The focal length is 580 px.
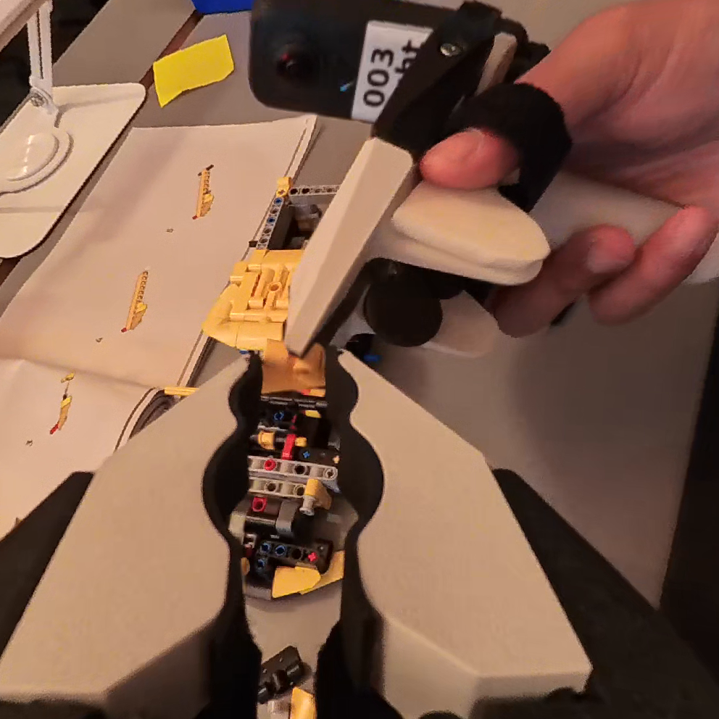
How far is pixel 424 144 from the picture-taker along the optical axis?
0.567ft

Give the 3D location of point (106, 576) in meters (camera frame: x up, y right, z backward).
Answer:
(-0.028, -0.033, -0.071)

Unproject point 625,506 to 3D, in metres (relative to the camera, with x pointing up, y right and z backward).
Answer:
(-0.066, 0.115, -0.264)

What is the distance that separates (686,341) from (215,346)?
0.860 ft

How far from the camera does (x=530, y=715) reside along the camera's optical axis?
0.060 metres

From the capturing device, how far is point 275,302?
0.952 ft

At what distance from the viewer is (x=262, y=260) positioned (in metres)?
0.310

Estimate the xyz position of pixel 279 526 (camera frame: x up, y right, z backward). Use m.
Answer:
(-0.078, -0.039, -0.263)

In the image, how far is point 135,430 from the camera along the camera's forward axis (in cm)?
31.5

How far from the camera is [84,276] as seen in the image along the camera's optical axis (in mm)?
437

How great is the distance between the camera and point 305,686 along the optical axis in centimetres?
24.9

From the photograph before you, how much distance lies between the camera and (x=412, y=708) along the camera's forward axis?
0.069 m

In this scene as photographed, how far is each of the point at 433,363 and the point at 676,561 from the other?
14.6 cm

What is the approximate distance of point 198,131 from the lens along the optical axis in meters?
0.509
